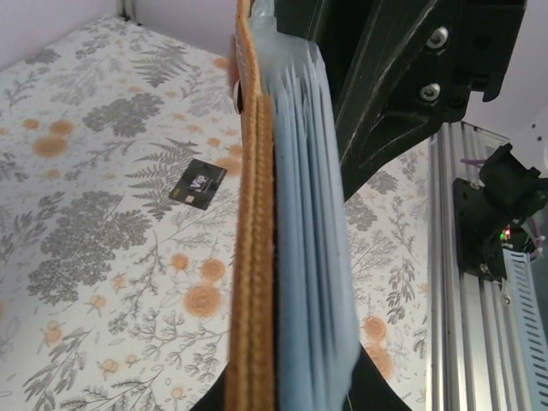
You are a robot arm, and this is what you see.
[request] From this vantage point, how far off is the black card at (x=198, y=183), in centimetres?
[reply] about 52.2 centimetres
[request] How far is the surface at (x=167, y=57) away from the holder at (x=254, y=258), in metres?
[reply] about 0.734 metres
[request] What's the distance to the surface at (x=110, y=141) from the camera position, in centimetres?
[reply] about 54.0 centimetres
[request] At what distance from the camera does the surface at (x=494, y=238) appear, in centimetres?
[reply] about 54.0 centimetres
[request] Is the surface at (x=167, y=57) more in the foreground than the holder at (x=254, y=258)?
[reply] no
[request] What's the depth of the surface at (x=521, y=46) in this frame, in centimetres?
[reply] about 65.5 centimetres
